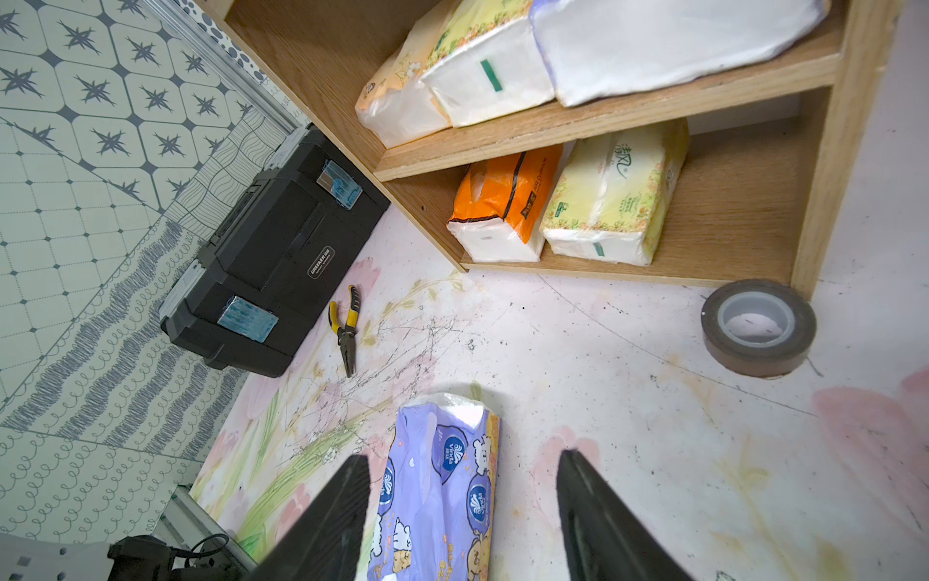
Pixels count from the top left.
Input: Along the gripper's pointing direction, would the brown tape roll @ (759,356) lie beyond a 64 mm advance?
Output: yep
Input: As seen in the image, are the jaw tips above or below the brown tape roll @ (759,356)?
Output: below
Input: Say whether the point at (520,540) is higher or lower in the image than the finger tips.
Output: lower
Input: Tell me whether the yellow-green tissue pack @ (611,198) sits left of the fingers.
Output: nope
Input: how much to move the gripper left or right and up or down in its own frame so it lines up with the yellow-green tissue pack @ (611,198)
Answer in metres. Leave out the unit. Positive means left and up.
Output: (-0.125, 0.026)
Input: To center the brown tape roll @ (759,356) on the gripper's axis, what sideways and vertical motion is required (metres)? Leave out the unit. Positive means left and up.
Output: (-0.186, -0.040)
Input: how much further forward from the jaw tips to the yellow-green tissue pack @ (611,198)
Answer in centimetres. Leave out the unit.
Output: 21.2
